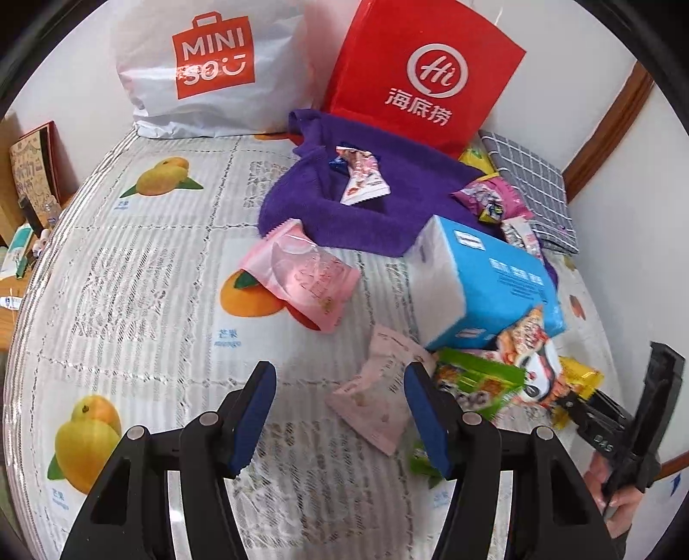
Carrying the pink pack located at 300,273 to the purple cloth located at 422,178 means a horizontal move to the right in the frame.
Since the purple cloth located at 422,178 won't move, the white Miniso bag located at 257,78 must go to the right in the image to meet it.
direction to move the pink wrapper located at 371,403 to reach the white Miniso bag located at 257,78, left or right: left
Vertical direction in the photo, the white Miniso bag located at 257,78 to the pink pack: down.
The pink pack is the target; the vertical direction the purple cloth located at 422,178 needs to travel in the image is down.
Pushing the white Miniso bag located at 257,78 to the purple cloth located at 422,178 moves it, in depth from the camera, farther
toward the purple cloth located at 422,178, the camera-relative depth direction for the pink wrapper: farther
Along the image's vertical axis, the purple cloth located at 422,178 is displaced from the pink wrapper in this direction: up.
